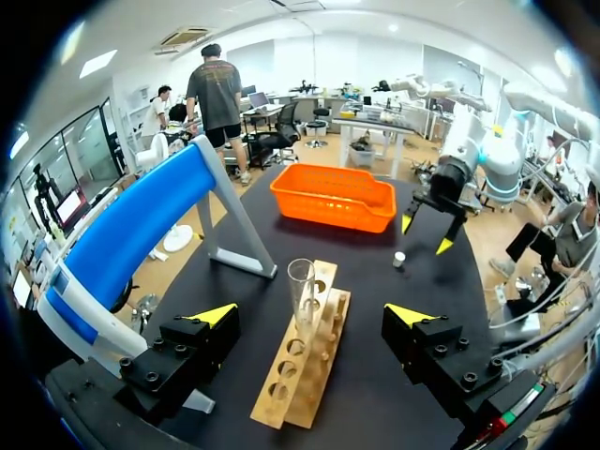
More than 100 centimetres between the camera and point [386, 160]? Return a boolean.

True

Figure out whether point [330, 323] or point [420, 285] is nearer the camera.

Point [330, 323].

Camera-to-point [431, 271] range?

37.1 centimetres.

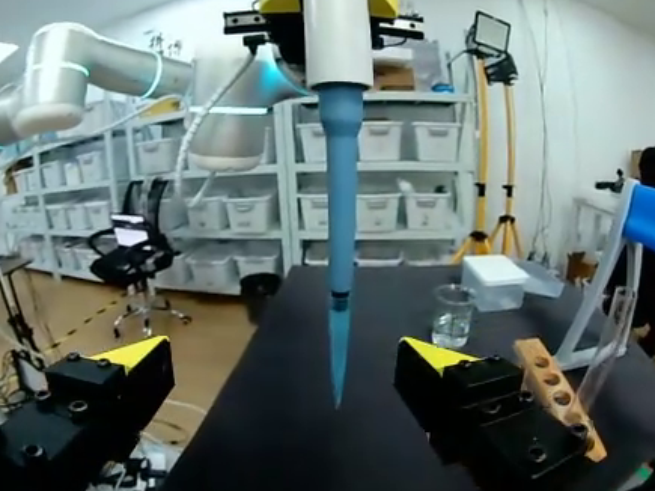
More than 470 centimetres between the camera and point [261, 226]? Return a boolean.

False

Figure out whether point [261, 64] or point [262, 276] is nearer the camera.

Point [261, 64].

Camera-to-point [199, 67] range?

30.6 centimetres.

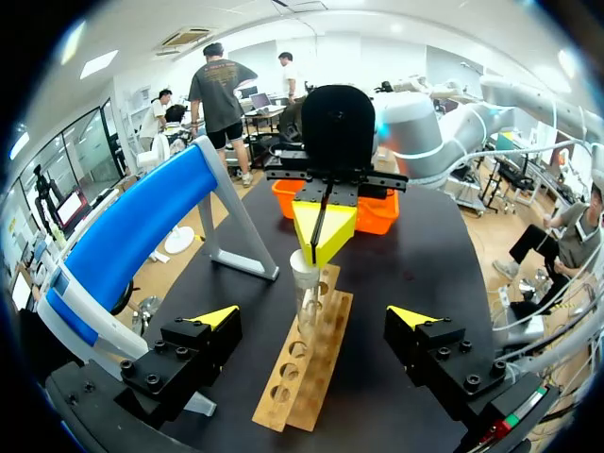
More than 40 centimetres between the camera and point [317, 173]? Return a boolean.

False

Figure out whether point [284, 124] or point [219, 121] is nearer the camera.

Point [219, 121].

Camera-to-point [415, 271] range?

37.9 centimetres.

